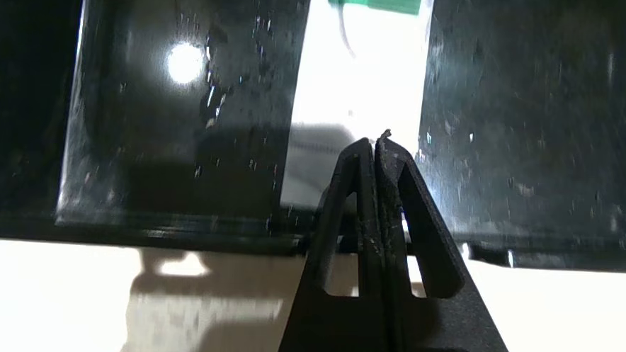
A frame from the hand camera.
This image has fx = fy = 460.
Q: What distance is the packet at 370,51 from the camera at, in cm? Round it. Leave out the unit.
A: 15
Q: Please report the distance between the lens and the spot at pixel 295,154. Give it in cm. Round it. Leave out the unit.
A: 15
Q: Tell me how far into the scene the black box at 186,229 sits, measured from the camera. Give it in cm. Round it. Leave out the unit.
A: 15
Q: Find the depth of the spot at pixel 176,1. Give it in cm. Round it. Leave out the unit.
A: 15
Q: what is distance of the spot at pixel 372,167 to the camera
Give it in cm. Round it. Leave out the unit.
A: 12
Q: How far away does the spot at pixel 110,103 sit from the point where this was shot, in cm? Round it. Leave out the unit.
A: 15
